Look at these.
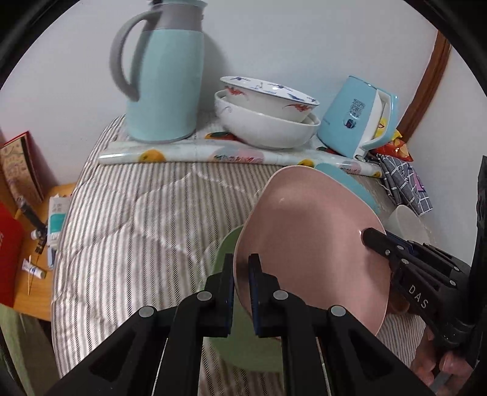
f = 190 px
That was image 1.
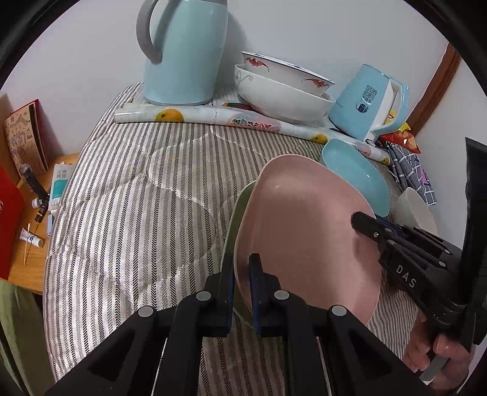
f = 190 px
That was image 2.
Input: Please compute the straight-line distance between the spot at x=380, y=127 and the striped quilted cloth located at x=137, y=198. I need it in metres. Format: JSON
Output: {"answer_m": 0.470}
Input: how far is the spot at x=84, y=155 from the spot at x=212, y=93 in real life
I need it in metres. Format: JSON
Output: {"answer_m": 0.232}
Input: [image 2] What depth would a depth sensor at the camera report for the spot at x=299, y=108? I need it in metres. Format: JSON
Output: {"answer_m": 0.242}
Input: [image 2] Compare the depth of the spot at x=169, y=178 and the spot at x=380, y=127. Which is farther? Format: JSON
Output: {"answer": "spot at x=380, y=127"}
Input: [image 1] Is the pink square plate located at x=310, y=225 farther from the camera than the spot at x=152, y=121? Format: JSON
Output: {"answer": false}
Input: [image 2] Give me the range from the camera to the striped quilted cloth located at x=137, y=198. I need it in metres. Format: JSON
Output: {"answer_m": 0.159}
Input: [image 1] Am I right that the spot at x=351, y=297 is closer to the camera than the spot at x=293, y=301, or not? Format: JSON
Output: {"answer": false}
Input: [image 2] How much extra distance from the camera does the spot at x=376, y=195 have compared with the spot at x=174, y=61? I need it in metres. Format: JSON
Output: {"answer_m": 0.070}
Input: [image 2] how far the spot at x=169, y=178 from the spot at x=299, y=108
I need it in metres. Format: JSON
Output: {"answer_m": 0.213}
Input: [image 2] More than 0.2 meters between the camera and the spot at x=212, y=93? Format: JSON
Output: {"answer": true}
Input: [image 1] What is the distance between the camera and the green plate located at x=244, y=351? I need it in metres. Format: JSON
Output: {"answer_m": 0.121}
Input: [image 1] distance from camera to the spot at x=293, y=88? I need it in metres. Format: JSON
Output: {"answer_m": 0.367}
